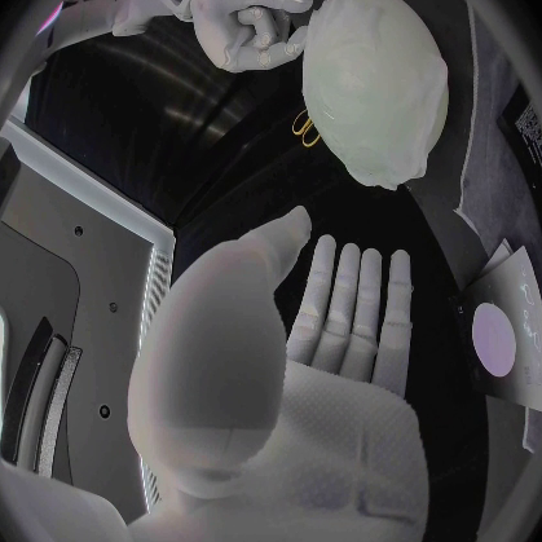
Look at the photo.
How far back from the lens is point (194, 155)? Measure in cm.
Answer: About 108.5 centimeters
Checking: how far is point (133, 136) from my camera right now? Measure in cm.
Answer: About 79.6 centimeters
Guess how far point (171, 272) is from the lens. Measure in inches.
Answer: About 53.6 inches
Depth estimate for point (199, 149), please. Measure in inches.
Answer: About 41.9 inches
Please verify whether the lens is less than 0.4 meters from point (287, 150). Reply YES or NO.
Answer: NO
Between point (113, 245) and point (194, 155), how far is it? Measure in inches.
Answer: About 29.8 inches
